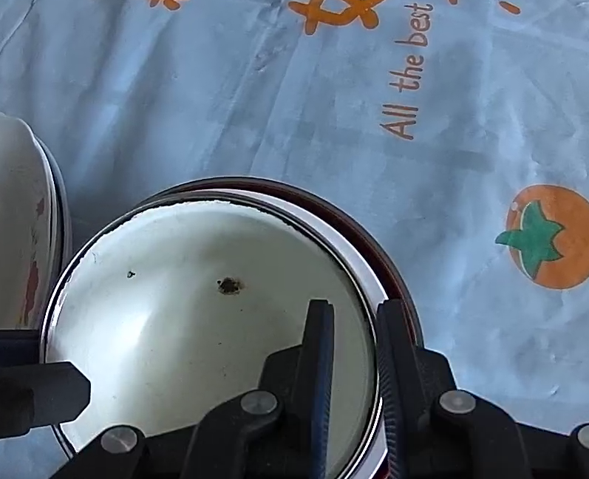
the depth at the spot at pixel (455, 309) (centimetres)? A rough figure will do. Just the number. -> 19
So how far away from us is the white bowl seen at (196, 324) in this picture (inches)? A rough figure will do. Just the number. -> 7
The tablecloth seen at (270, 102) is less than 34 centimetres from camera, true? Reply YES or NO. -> YES.
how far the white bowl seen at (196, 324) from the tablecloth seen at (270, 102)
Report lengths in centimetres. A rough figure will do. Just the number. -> 13
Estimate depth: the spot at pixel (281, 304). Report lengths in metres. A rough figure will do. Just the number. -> 0.16
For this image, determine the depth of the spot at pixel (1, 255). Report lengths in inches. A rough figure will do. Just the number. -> 9
